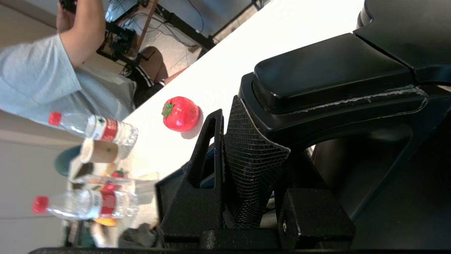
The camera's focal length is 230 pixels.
Before I pick it up, is the red toy fruit at (180, 113) wider than 20 cm? Answer yes or no.
No.
